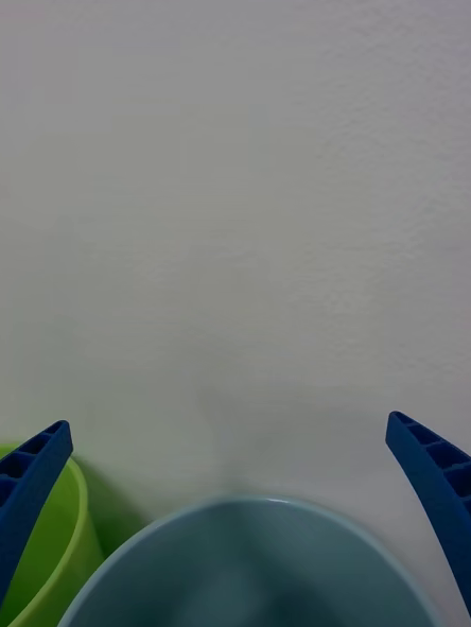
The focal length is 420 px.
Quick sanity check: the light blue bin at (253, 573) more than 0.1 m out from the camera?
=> Yes
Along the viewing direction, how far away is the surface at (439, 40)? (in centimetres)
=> Looks like 14.2 cm.
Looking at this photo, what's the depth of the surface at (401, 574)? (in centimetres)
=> I'd estimate 18.9 cm.
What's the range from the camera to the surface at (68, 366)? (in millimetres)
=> Close to 257 mm.
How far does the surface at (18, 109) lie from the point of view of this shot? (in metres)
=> The camera is 0.197 m from the surface at (18, 109).
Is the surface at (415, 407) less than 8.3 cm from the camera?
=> No
